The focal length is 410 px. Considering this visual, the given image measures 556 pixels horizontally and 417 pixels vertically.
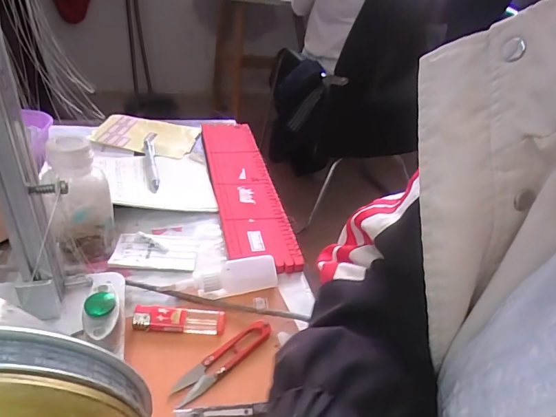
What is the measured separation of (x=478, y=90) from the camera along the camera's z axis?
0.212 m

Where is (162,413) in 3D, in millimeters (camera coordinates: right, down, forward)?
(-90, 159, 319)

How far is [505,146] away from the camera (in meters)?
0.204

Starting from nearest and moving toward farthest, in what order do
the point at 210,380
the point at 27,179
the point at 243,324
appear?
the point at 27,179 → the point at 210,380 → the point at 243,324

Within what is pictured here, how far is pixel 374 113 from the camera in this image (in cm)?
126.4

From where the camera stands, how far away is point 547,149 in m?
0.192

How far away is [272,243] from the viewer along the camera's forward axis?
0.481m

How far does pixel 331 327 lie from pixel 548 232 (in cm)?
13.0

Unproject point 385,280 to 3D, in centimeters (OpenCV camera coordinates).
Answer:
(7.3, 4.9, 28.2)

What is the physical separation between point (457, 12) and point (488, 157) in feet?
3.770

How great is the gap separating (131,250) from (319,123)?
0.888 metres

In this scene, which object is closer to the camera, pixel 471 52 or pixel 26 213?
pixel 471 52

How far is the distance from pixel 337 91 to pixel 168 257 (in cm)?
85.3

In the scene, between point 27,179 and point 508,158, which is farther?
point 27,179

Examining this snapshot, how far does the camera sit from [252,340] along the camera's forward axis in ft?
1.232

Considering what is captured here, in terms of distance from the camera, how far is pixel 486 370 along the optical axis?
204 millimetres

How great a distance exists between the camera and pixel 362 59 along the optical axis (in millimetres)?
1116

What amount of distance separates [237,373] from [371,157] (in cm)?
111.5

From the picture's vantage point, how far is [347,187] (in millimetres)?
1465

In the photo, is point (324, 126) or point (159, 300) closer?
point (159, 300)

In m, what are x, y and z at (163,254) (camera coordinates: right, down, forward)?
(-0.126, 0.051, 0.454)

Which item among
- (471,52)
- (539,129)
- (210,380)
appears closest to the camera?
(539,129)

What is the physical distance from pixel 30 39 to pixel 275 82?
102.5 centimetres
